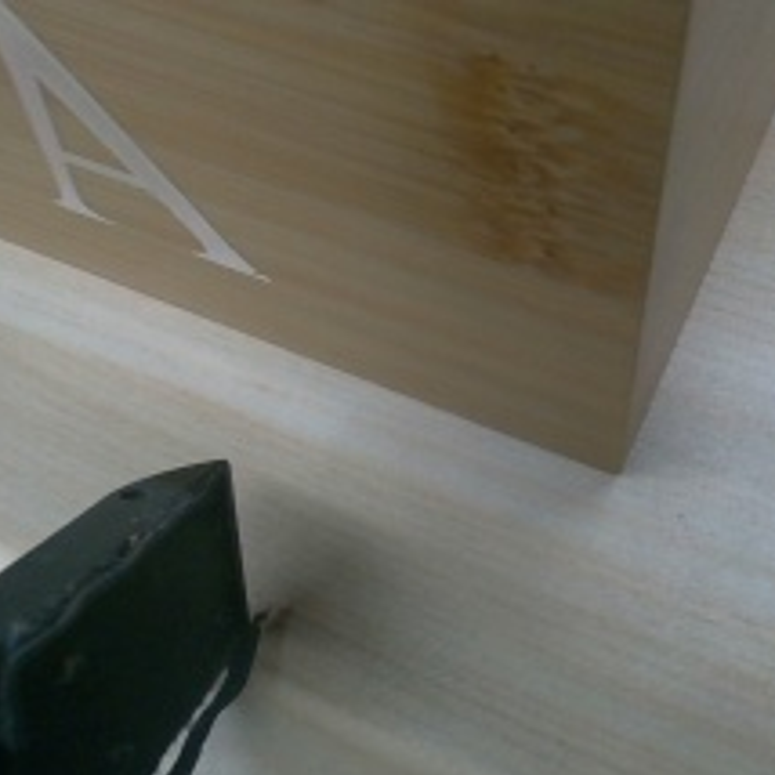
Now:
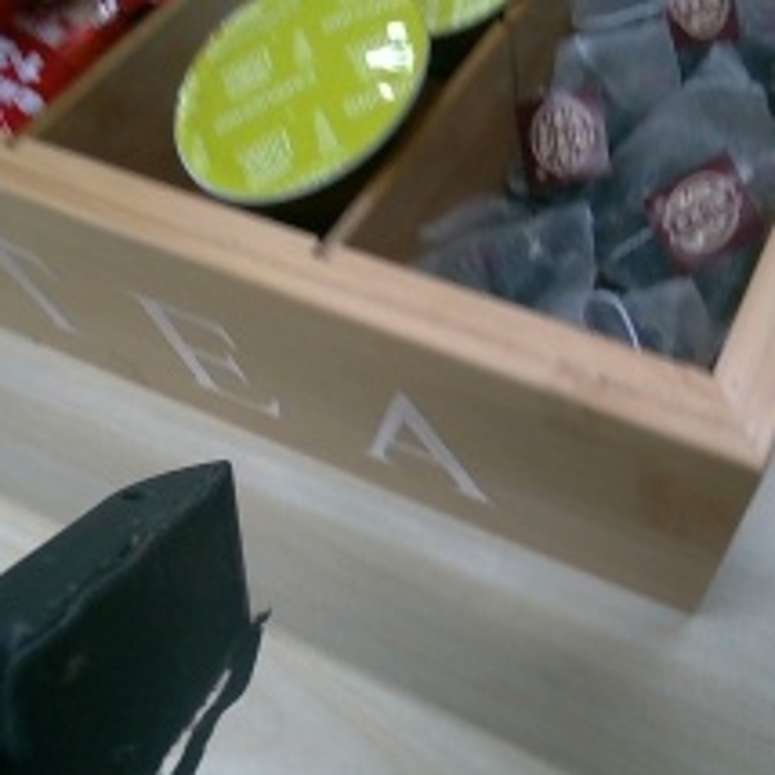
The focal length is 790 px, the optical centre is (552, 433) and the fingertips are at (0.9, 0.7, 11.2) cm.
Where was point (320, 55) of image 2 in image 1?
out of view
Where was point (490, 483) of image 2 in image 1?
[237, 223]
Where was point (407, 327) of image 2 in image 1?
out of view
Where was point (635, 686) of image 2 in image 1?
[517, 589]
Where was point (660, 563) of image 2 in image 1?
[547, 360]
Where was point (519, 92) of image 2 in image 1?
out of view
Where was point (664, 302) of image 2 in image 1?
out of view
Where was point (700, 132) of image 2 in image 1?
out of view
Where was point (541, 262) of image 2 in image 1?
out of view
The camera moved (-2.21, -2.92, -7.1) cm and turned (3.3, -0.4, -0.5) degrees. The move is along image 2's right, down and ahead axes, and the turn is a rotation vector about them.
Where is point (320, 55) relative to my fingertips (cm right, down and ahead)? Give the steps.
Match in image 1: out of view, so can't triangulate
Estimated depth ≈ 14.7 cm
Right of the camera = (x − centre x) × depth / focal length = (320 − 552) × 14.7 / 790 = -4.3 cm
Down from the camera = (y − centre y) × depth / focal length = (55 − 433) × 14.7 / 790 = -7.0 cm
Offset = (right, down, depth) − fingertips = (-4.3, -7.0, 14.7) − (0.9, 0.7, 11.2) = (-5.2, -7.7, 3.5) cm
Is that point where the fingertips would close? no
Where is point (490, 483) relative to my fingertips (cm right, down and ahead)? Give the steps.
Match in image 1: (237, 223)
Lens distortion: small
With the camera's turn undone = (237, 223) rotated by (-3.3, 0.4, 0.5) degrees = (249, 269)
Shift in x = 249 − 490 = -241 px
Pixels from centre = 249 − 552 = -303 px
Depth = (focal length × move right − pixels from centre × move ahead) / shift = (790 × (-2.21) − (-303) × (-7.1)) / (-241) = (-1745.9 − 2151.3) / (-241) = -3897.2 / (-241) = 16.2 cm
Right of the camera = (x − centre x) × depth / focal length = (490 − 552) × 16.2 / 790 = -1.3 cm
Down from the camera = (y − centre y) × depth / focal length = (483 − 433) × 16.2 / 790 = 1.0 cm
Offset = (right, down, depth) − fingertips = (-1.3, 1.0, 16.2) − (0.9, 0.7, 11.2) = (-2.2, 0.3, 5.0) cm
Is that point where the fingertips would close? no
